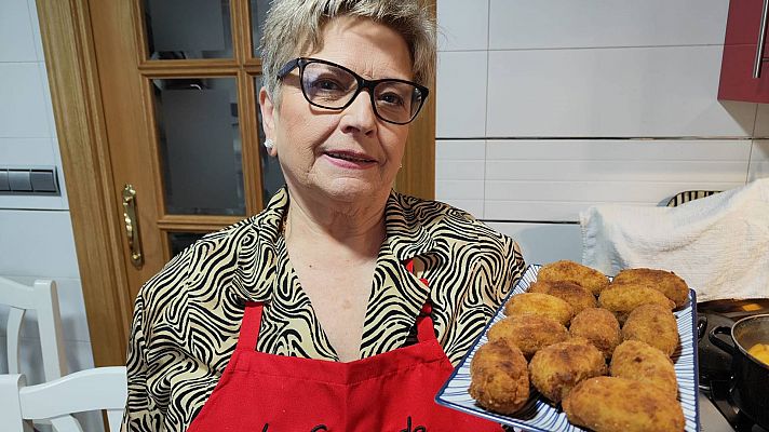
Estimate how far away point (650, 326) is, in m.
0.588
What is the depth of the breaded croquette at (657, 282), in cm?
70.0
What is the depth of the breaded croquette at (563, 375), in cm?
52.6
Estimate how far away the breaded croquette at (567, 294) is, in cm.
69.7
